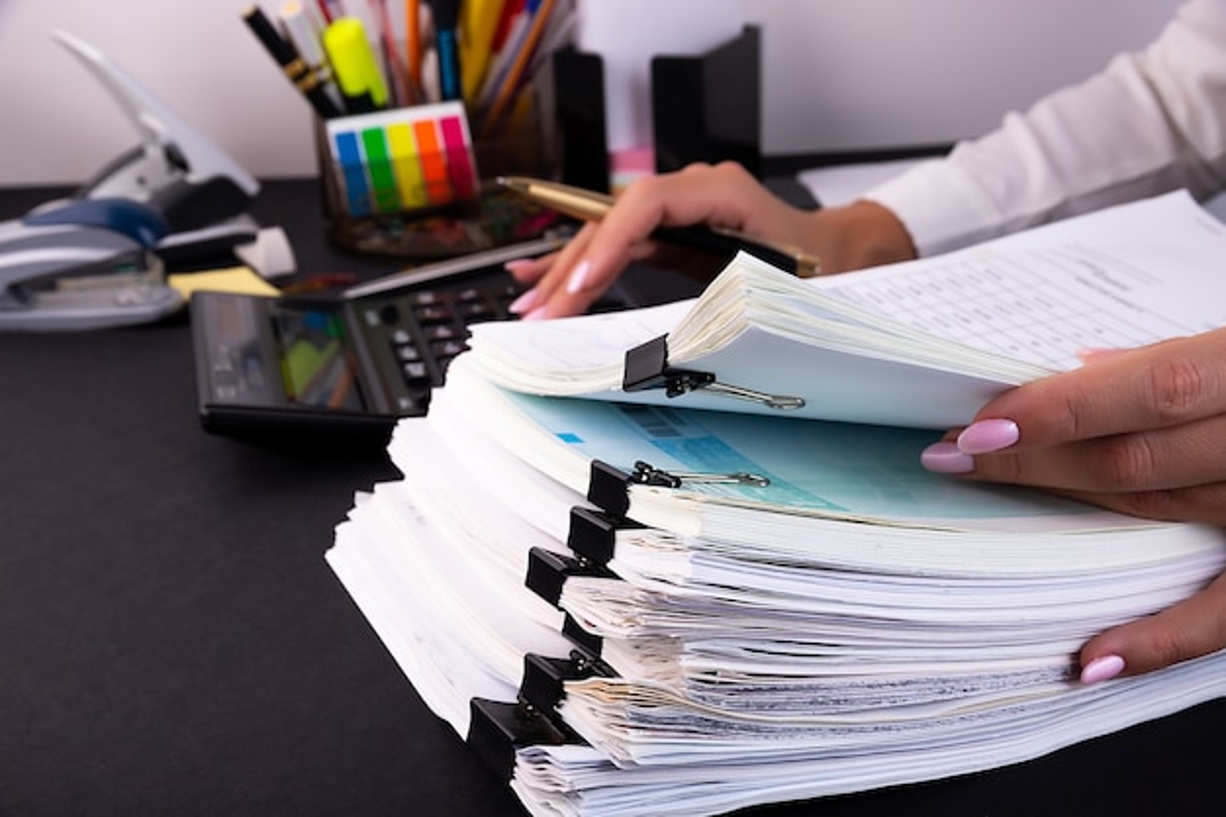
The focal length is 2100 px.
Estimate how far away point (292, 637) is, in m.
0.63
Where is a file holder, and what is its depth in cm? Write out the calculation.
Pixel: (678, 110)
Edges: (557, 126), (760, 96)
Size in the image = sqrt((760 - 557)^2 + (126 - 96)^2) = 205 px
Real size: about 9.2 cm
Depth = focal length * real size / size in the image = 2100 * 9.2 / 205 = 94.2 cm
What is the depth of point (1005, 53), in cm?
107.8
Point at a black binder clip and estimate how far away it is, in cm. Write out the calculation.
Pixel: (686, 379)
Edges: (625, 363), (803, 406)
Size in the image = sqrt((803 - 625)^2 + (406 - 363)^2) = 183 px
Real size: about 4.9 cm
Depth = focal length * real size / size in the image = 2100 * 4.9 / 183 = 56.2 cm
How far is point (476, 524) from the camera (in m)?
0.61
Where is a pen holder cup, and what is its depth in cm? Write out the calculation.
Pixel: (429, 181)
Edges: (320, 179), (551, 177)
Size in the image = sqrt((551 - 320)^2 + (179 - 177)^2) = 231 px
Real size: about 10.1 cm
Depth = focal length * real size / size in the image = 2100 * 10.1 / 231 = 91.8 cm
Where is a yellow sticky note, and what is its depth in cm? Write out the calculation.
Pixel: (222, 283)
Edges: (167, 281), (279, 290)
Size in the image = sqrt((279 - 167)^2 + (290 - 281)^2) = 112 px
Real size: about 4.7 cm
Depth = focal length * real size / size in the image = 2100 * 4.7 / 112 = 88.1 cm
